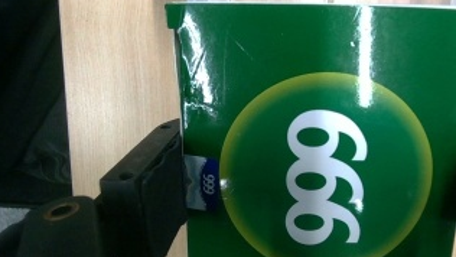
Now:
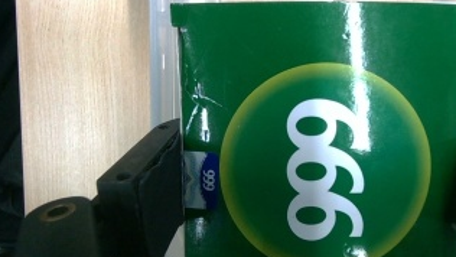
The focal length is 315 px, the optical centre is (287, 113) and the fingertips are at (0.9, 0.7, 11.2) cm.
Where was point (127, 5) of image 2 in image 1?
[151, 0]
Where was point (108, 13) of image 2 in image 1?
[136, 7]
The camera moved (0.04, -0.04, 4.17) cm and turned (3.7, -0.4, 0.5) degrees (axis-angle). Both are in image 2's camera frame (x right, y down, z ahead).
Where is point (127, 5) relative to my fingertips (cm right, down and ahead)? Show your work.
In image 1: (151, 0)
Lens distortion: small
With the camera's turn undone = (151, 0) rotated by (-3.7, 0.4, -0.5) degrees = (155, 24)
Shift in x = 155 - 127 = 28 px
Pixels from centre = 155 - 287 = -132 px
Depth = (focal length * move right - pixels from centre * move ahead) / shift = (315 * 0.04 - (-132) * 4.17) / 28 = (12.6 - (-550.44)) / 28 = 563.04 / 28 = 20.1 cm
Right of the camera = (x - centre x) * depth / focal length = (127 - 287) * 20.1 / 315 = -10.2 cm
Down from the camera = (y - centre y) * depth / focal length = (5 - 113) * 20.1 / 315 = -6.9 cm
Offset = (right, down, depth) - fingertips = (-10.2, -6.9, 20.1) - (0.9, 0.7, 11.2) = (-11.1, -7.6, 8.9) cm
Would the fingertips close on that exact spot? no
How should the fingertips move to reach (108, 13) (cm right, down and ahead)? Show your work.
In image 1: (136, 7)
Lens distortion: small
With the camera's turn undone = (136, 7) rotated by (-3.7, 0.4, -0.5) degrees = (141, 31)
Shift in x = 141 - 108 = 33 px
Pixels from centre = 141 - 287 = -146 px
Depth = (focal length * move right - pixels from centre * move ahead) / shift = (315 * 0.04 - (-146) * 4.17) / 33 = (12.6 - (-608.82)) / 33 = 621.42 / 33 = 18.8 cm
Right of the camera = (x - centre x) * depth / focal length = (108 - 287) * 18.8 / 315 = -10.7 cm
Down from the camera = (y - centre y) * depth / focal length = (13 - 113) * 18.8 / 315 = -6.0 cm
Offset = (right, down, depth) - fingertips = (-10.7, -6.0, 18.8) - (0.9, 0.7, 11.2) = (-11.6, -6.7, 7.6) cm
Would the fingertips close on that exact spot? no
